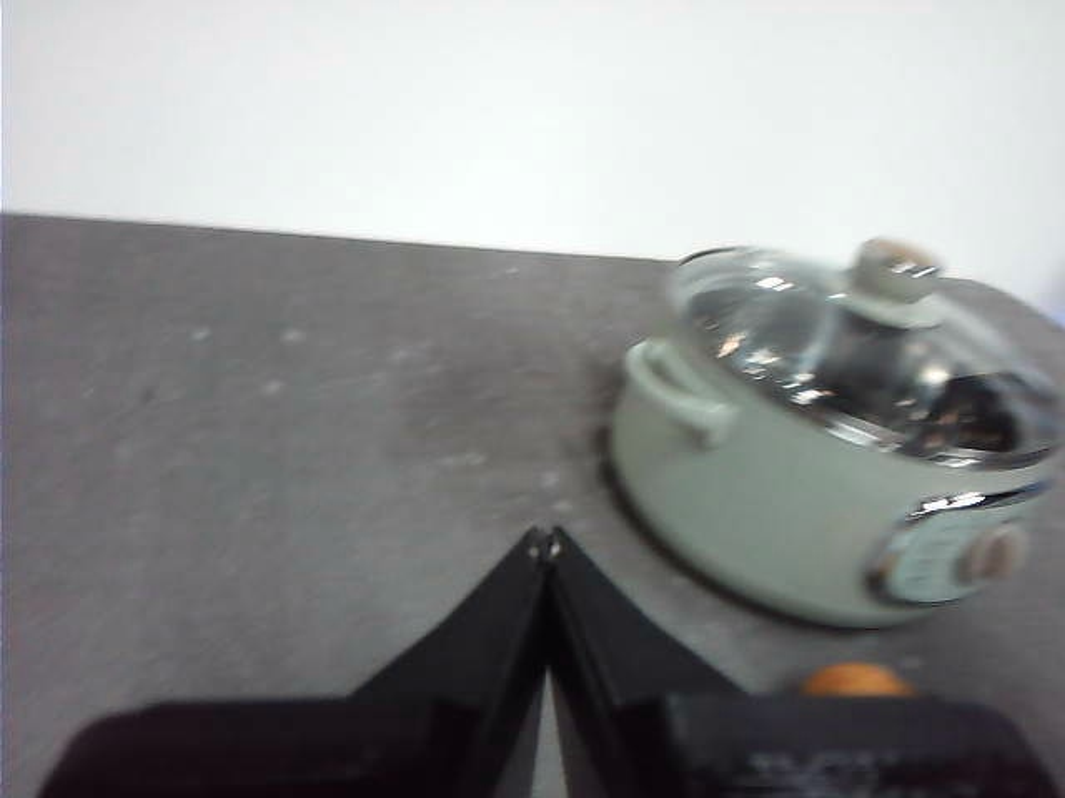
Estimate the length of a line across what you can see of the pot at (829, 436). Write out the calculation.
Real size ≈ 21.5 cm
Edge pixels: (776, 607), (896, 242)
Size in the image = √((896 − 776)² + (607 − 242)²) = 384 px
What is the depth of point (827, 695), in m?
0.058
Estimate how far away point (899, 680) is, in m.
0.424
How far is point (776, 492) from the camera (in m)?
0.388
